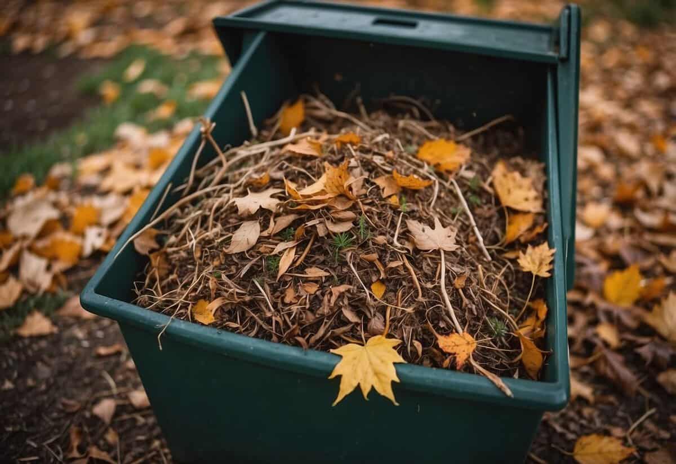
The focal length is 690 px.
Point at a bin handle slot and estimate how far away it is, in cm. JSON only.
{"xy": [395, 22], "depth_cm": 123.3}
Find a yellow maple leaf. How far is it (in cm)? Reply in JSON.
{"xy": [368, 367], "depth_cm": 77.9}
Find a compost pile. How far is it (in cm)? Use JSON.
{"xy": [363, 237], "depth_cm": 89.5}
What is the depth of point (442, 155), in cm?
108.1
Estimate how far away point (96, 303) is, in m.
0.828
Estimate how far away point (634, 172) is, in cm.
167.5
